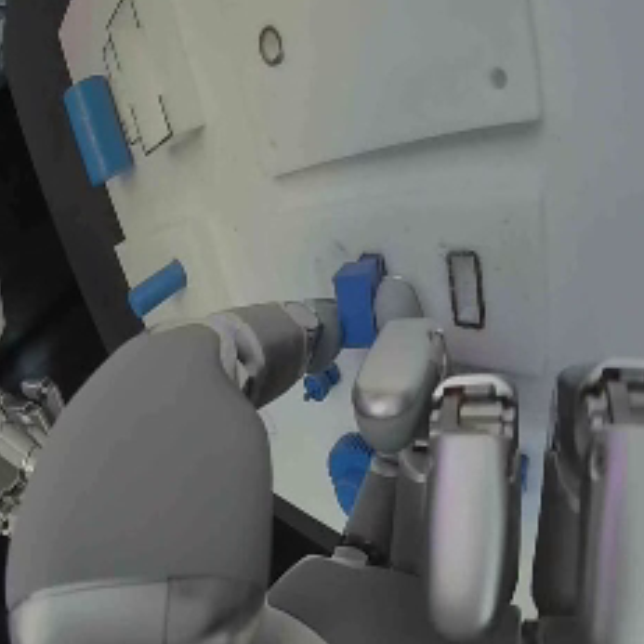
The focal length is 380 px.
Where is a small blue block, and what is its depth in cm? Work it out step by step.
Pixel: (93, 118)
Opposite edges: (82, 82), (113, 177)
Size in pixels = √((113 − 82)² + (177 − 82)²) = 100 px
True size ≈ 6.0 cm
Depth = focal length × true size / size in pixels = 380 × 6.0 / 100 = 22.8 cm
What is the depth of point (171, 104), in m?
0.17
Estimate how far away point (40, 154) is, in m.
0.41
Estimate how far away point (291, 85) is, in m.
0.13
